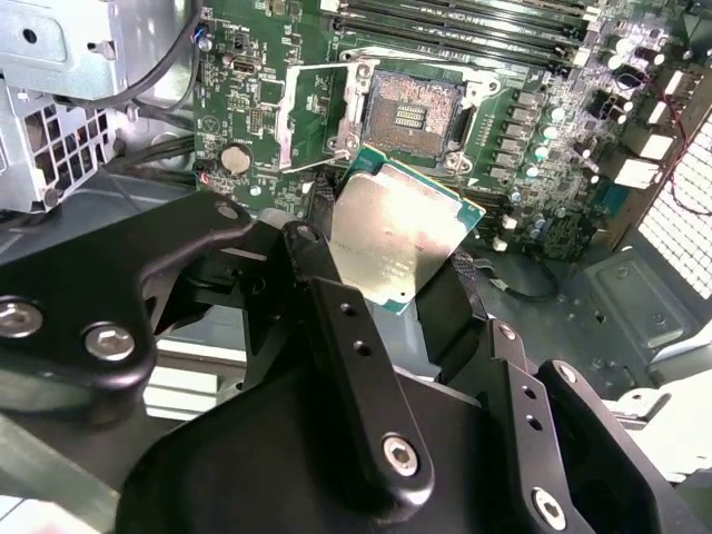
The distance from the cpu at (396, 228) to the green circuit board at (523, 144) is 0.200 metres.
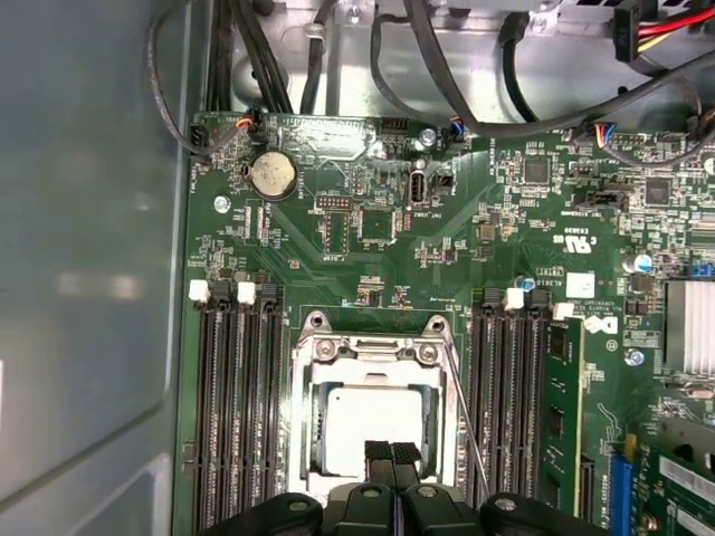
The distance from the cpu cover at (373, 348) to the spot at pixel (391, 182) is 0.077 metres.
